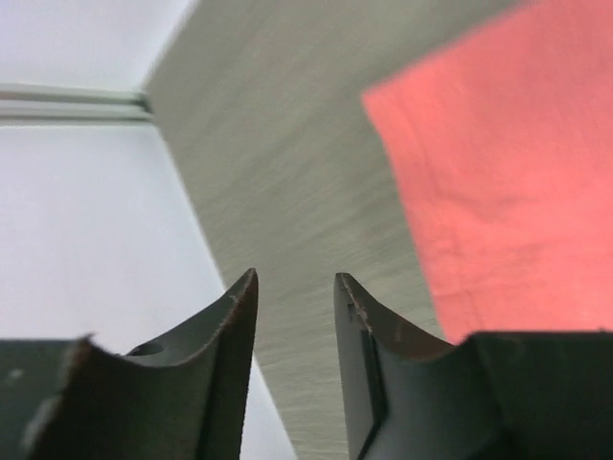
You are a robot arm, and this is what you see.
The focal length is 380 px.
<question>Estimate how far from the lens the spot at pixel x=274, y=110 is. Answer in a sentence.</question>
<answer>That's 12.2 inches.</answer>
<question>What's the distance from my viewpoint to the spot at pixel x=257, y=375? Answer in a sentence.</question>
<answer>Its depth is about 15.8 inches.</answer>
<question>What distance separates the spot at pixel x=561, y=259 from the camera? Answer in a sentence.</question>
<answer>The depth is 7.9 inches.</answer>
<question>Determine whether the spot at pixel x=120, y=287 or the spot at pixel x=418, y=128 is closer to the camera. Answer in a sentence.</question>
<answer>It's the spot at pixel x=418, y=128.</answer>
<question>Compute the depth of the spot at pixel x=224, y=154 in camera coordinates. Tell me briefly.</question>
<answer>About 14.2 inches from the camera.</answer>
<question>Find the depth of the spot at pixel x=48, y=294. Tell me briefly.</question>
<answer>13.4 inches from the camera.</answer>
